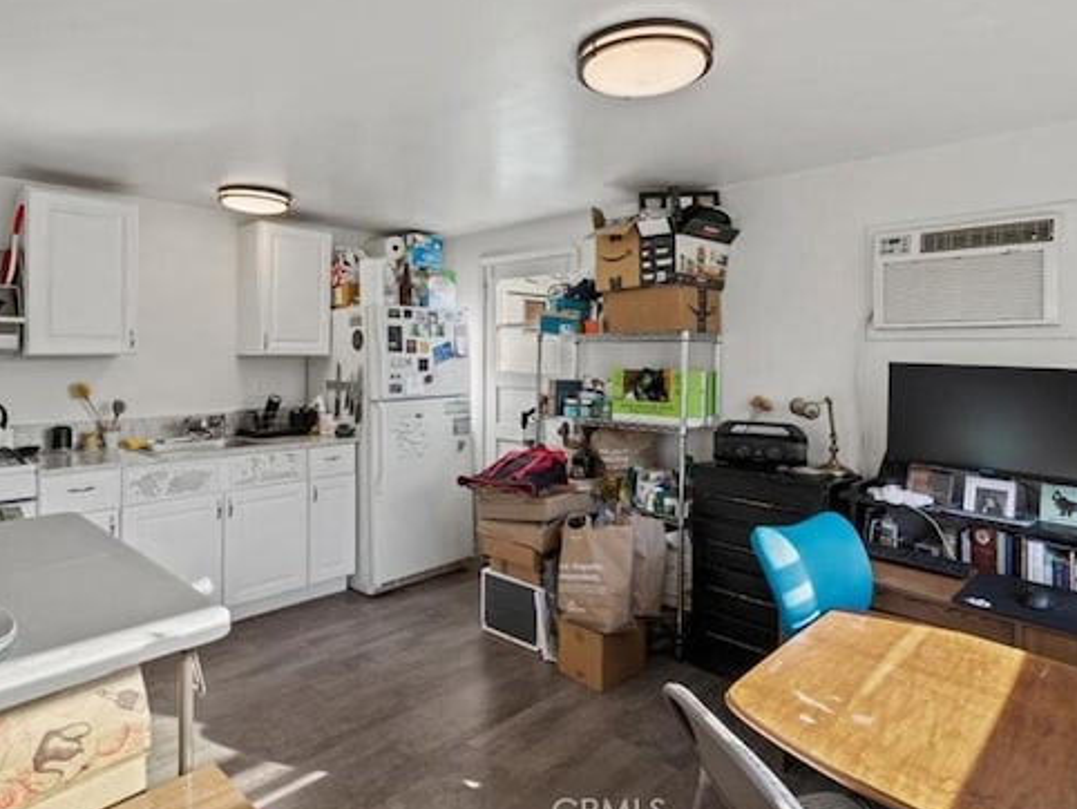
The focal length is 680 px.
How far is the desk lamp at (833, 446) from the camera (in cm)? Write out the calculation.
Opposite edges: (809, 398), (828, 471)
Real size ≈ 33.5 cm
Size in the image = √((828 - 809)² + (471 - 398)²) = 75 px
Depth = focal length × real size / size in the image = 680 × 33.5 / 75 = 303.7 cm
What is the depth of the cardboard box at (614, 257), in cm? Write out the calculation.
Opposite edges: (618, 222), (618, 290)
Real size ≈ 33.3 cm
Size in the image = 290 - 222 = 68 px
Depth = focal length × real size / size in the image = 680 × 33.3 / 68 = 333.0 cm
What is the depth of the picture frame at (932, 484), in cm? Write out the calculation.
Opposite edges: (904, 482), (960, 482)
Real size ≈ 21.7 cm
Size in the image = 960 - 904 = 56 px
Depth = focal length × real size / size in the image = 680 × 21.7 / 56 = 263.5 cm
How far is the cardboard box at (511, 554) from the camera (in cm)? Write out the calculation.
Opposite edges: (481, 551), (543, 566)
Real size ≈ 31.6 cm
Size in the image = √((543 - 481)² + (566 - 551)²) = 64 px
Depth = focal length × real size / size in the image = 680 × 31.6 / 64 = 335.8 cm
